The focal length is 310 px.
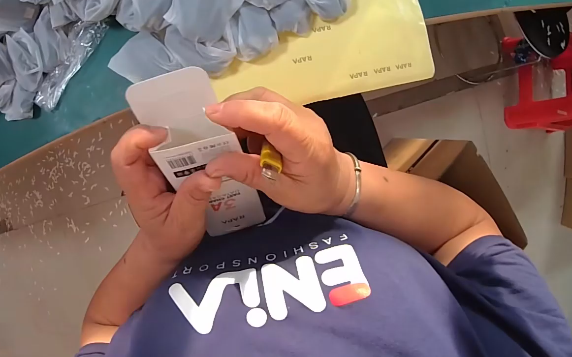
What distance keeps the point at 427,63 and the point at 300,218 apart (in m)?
0.216

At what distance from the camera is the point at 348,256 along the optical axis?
0.702ft

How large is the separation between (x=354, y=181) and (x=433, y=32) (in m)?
1.062

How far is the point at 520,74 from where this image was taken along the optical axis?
939mm

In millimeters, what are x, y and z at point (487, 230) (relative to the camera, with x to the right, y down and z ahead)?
(219, 62, 277)

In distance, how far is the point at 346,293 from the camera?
19.2cm

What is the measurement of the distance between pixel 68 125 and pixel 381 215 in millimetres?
351

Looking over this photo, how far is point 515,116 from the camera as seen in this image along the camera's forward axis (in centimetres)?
101.1

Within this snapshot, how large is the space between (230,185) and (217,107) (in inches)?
3.07

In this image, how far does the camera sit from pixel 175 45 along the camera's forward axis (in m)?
0.254

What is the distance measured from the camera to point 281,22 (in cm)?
25.6

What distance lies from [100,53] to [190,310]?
11.00 inches

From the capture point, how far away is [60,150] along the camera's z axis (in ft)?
3.313

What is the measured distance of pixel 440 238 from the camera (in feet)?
0.931

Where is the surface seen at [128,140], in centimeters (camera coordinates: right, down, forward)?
(-10.2, -2.3, 17.8)

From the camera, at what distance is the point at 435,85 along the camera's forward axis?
40.01 inches

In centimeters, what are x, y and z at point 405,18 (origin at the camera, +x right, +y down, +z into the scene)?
(13.2, -16.9, 27.7)

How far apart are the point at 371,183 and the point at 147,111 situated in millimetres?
193
